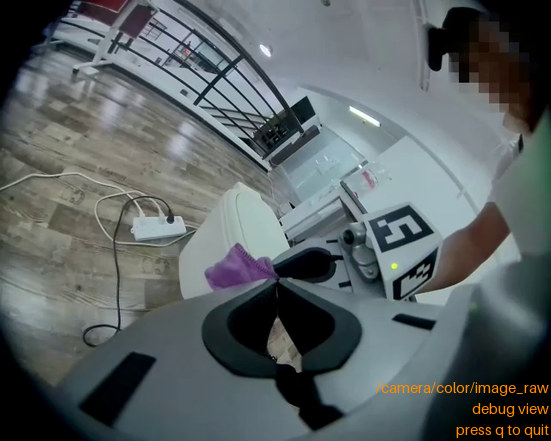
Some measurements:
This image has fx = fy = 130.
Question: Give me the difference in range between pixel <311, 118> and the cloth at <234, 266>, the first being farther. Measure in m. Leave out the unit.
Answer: 4.11

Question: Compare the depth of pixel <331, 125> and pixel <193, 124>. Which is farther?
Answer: pixel <331, 125>

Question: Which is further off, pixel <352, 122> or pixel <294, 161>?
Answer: pixel <294, 161>

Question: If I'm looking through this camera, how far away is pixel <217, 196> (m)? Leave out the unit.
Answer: 0.90

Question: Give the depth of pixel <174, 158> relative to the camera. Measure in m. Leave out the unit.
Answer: 0.71

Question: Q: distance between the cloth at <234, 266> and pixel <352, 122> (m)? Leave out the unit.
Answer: 4.94

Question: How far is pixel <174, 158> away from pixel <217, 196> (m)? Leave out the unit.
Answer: 0.40

